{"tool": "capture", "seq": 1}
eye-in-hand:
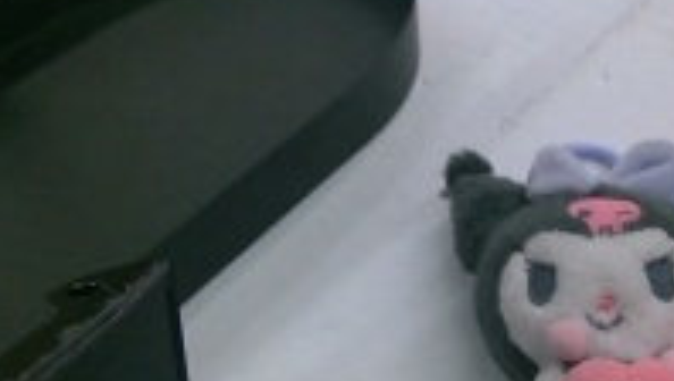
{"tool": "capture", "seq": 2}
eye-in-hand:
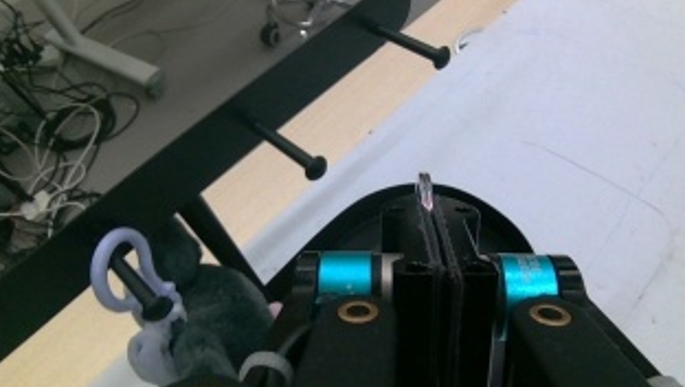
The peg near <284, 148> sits 16.8 cm from the camera.
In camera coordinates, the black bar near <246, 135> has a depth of 18.6 cm.
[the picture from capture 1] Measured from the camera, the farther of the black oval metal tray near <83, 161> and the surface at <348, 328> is the black oval metal tray near <83, 161>.
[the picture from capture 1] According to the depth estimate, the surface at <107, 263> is 25.6 cm from the camera.
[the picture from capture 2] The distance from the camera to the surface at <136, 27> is 177.5 cm.
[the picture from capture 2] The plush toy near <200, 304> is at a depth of 20.1 cm.
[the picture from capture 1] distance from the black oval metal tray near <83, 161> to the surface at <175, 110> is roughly 3.8 cm
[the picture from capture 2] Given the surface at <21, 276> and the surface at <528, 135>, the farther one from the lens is the surface at <528, 135>.
